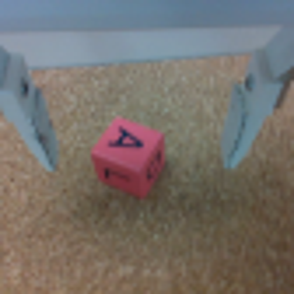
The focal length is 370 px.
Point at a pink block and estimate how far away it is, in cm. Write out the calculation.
Location: (127, 159)
Opposite edges: (115, 187), (139, 128)
Size in pixels = √((139 − 115)² + (187 − 128)²) = 64 px
Actual size ≈ 4.2 cm
Depth = focal length × actual size ÷ size in pixels = 370 × 4.2 ÷ 64 = 24.3 cm
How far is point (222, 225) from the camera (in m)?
0.24
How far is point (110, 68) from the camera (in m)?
0.33
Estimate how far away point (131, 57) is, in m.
0.33
